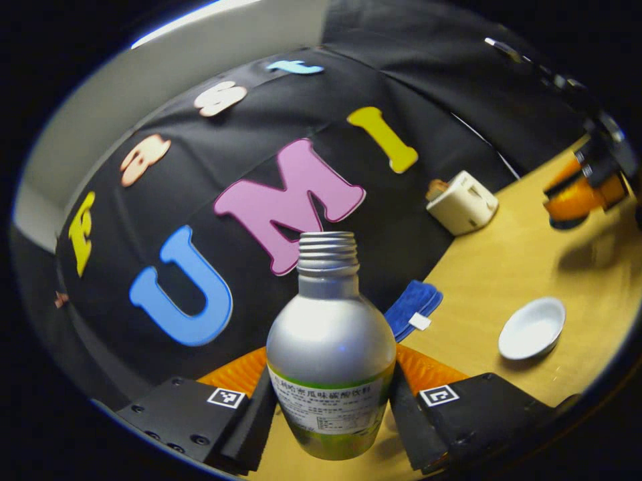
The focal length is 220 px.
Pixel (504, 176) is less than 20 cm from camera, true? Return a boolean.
false
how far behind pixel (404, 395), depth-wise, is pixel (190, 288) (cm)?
38.7
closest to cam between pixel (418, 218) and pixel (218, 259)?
pixel (218, 259)
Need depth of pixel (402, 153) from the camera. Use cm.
58.4
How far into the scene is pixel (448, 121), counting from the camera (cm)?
47.4
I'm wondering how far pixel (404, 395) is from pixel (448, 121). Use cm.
73.2
